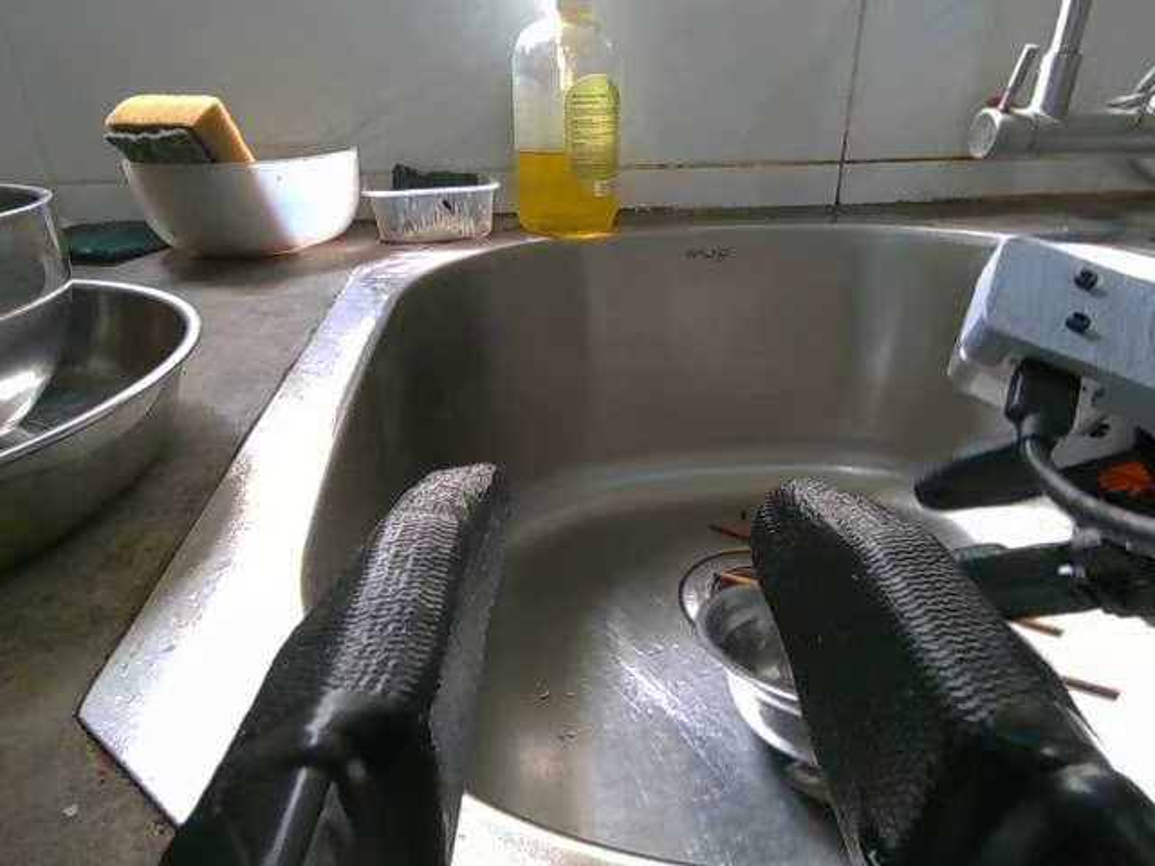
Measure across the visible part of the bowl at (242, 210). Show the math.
True size: about 5.2 cm
Endpoints: (240, 164), (245, 255)
Size in pixels = sqrt((245 - 240)^2 + (255 - 164)^2) = 91 px
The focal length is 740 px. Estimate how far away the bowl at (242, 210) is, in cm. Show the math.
Depth = focal length * true size / size in pixels = 740 * 5.2 / 91 = 42.3 cm
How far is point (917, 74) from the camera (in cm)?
53.2
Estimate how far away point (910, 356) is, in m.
0.514
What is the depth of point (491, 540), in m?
0.087
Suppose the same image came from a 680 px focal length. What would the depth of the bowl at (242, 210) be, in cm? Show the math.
Depth = focal length * true size / size in pixels = 680 * 5.2 / 91 = 38.9 cm
